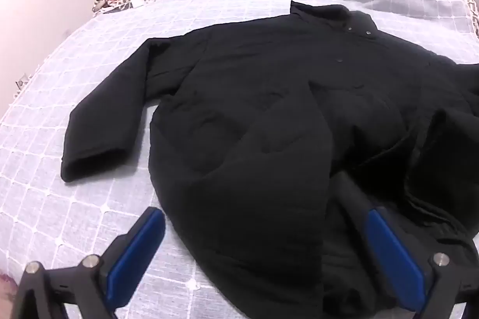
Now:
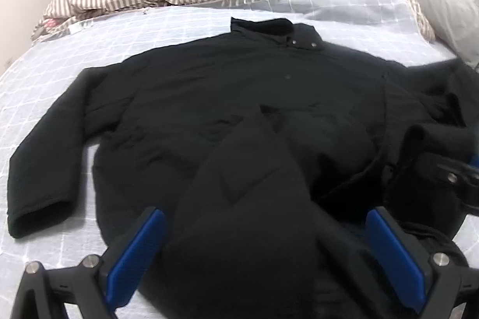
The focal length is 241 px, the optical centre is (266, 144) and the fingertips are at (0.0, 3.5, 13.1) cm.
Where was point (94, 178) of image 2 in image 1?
[151, 133]
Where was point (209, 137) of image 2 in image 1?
[258, 106]
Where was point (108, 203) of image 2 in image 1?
[161, 155]
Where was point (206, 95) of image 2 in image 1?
[262, 69]
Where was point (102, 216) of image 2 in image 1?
[153, 164]
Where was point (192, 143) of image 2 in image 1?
[244, 110]
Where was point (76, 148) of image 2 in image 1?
[136, 107]
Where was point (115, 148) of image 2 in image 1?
[173, 109]
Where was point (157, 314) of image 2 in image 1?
[186, 255]
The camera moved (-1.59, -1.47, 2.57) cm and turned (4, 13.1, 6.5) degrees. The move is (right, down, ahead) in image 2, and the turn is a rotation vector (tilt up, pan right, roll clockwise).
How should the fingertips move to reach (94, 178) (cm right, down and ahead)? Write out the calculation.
Same point in image 1: (151, 133)
Lens distortion: too large to triangulate
Depth ≈ 22.8 cm
Right of the camera ≈ -20.2 cm
Down from the camera ≈ 4.0 cm
From the fingertips = (right, down, depth) - fingertips = (-20.2, 4.0, 22.8) - (0.0, 3.5, 13.1) = (-20.2, 0.5, 9.7) cm
Is that point where the fingertips would close? no
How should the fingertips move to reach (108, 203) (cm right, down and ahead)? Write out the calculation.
Same point in image 1: (161, 155)
Lens distortion: too large to triangulate
Depth ≈ 21.4 cm
Right of the camera ≈ -17.1 cm
Down from the camera ≈ 6.4 cm
From the fingertips = (right, down, depth) - fingertips = (-17.1, 6.4, 21.4) - (0.0, 3.5, 13.1) = (-17.1, 2.9, 8.3) cm
Is that point where the fingertips would close? no
